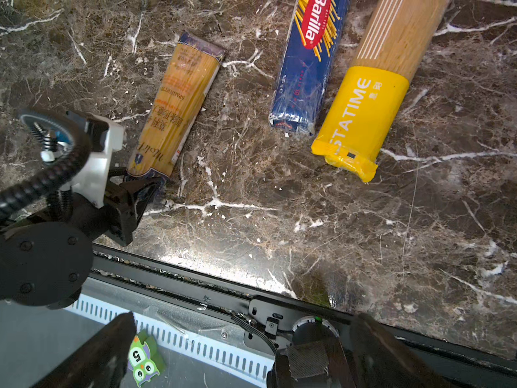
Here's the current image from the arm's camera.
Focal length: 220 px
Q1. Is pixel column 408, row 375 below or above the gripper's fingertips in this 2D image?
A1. below

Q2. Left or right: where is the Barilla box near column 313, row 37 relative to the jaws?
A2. right

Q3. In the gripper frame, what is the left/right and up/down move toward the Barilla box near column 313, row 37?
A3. 101 millimeters right / 140 millimeters up

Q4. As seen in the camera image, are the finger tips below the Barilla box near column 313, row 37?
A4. yes

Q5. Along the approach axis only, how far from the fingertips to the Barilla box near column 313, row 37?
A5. about 289 millimeters

